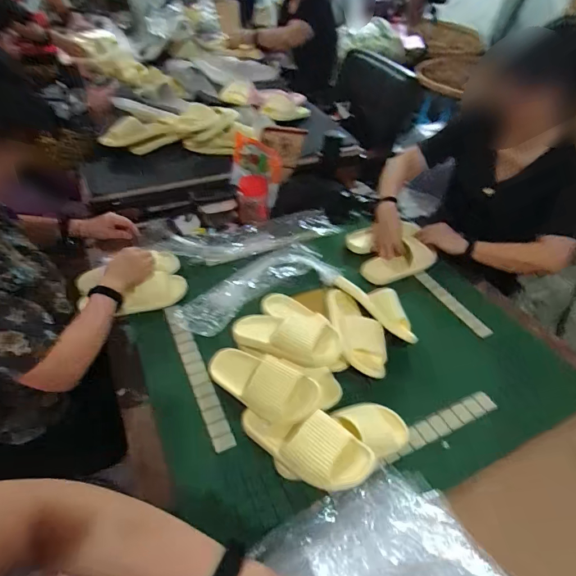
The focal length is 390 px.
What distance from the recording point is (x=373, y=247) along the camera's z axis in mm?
1095

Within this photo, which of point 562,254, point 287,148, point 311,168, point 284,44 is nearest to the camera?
point 562,254

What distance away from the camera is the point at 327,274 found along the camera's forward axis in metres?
1.017

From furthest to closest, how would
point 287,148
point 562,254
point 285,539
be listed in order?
point 287,148
point 562,254
point 285,539

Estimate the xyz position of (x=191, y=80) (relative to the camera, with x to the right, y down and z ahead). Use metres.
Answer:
(-0.362, -0.781, 1.478)

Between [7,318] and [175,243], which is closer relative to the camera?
[7,318]

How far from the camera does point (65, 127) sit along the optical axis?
115.8cm

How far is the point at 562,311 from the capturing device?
1039mm

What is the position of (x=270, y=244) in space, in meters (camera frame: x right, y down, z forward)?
(-0.050, -0.121, 1.083)

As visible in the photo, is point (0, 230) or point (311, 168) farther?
point (311, 168)

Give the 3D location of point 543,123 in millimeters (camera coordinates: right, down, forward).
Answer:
(664, -427, 1037)

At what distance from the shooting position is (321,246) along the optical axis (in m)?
1.141

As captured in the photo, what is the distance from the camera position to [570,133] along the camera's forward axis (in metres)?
0.979

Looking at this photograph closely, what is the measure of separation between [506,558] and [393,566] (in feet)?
0.651

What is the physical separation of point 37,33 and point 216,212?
3.560 feet

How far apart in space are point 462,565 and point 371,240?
0.762 m

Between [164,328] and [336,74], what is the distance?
1656 millimetres

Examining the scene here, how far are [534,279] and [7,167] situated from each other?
154.0 cm

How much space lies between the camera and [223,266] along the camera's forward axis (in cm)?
104.5

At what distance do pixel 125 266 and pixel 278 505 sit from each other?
603 mm

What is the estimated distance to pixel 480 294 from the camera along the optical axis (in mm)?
1032

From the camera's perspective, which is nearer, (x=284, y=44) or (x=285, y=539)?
(x=285, y=539)

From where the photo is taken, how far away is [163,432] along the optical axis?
723 mm
